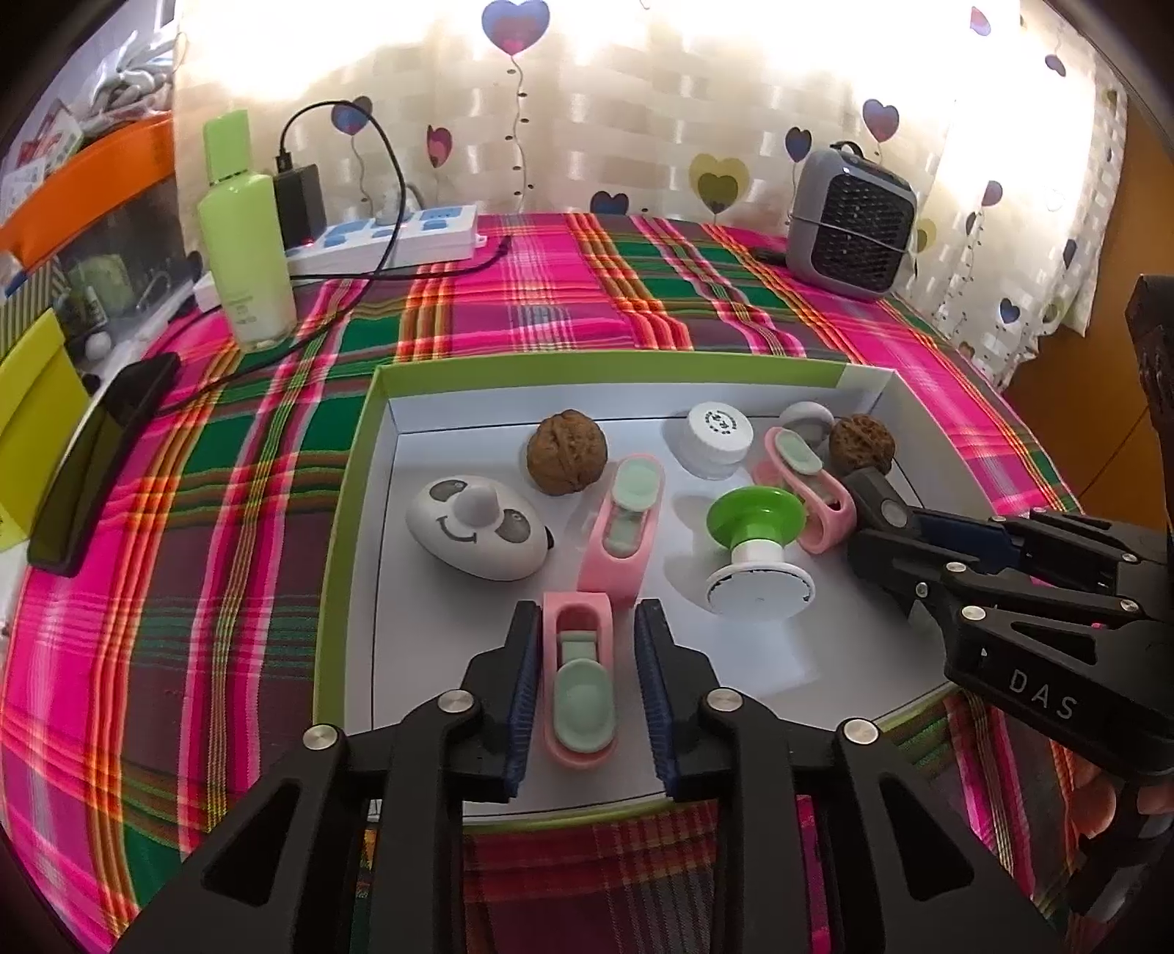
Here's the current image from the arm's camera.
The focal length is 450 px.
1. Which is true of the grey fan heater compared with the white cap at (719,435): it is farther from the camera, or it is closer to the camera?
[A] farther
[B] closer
[A]
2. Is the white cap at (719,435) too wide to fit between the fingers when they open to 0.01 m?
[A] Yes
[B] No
[A]
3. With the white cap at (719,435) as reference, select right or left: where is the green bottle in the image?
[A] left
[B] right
[A]
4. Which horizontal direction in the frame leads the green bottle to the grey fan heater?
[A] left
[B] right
[B]
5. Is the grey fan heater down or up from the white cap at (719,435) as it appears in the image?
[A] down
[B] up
[B]
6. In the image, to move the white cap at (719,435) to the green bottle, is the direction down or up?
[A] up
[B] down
[A]
